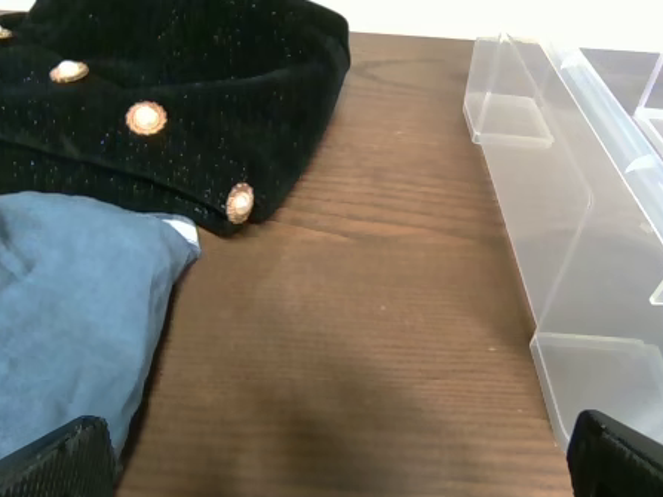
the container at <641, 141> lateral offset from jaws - 4.4 inches to the right
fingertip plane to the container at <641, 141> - 4.1 inches
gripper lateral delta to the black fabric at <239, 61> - 2.7 inches to the left
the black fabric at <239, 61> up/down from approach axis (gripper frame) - 2.1 inches up
